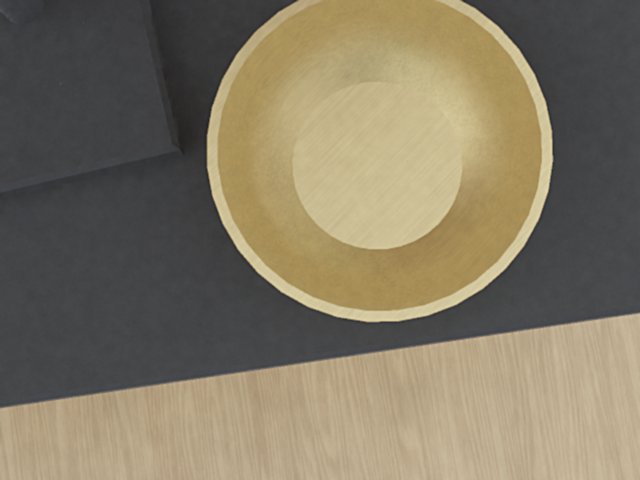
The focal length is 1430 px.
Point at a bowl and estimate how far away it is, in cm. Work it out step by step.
Position in the image: (379, 154)
Edge pixels: (207, 160), (551, 160)
Size in pixels = 551 - 207 = 344 px
Actual size: about 10.1 cm
Depth = focal length * actual size / size in pixels = 1430 * 10.1 / 344 = 42.0 cm
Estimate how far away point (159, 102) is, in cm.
44.0
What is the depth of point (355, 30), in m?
0.440
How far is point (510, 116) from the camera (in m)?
0.434
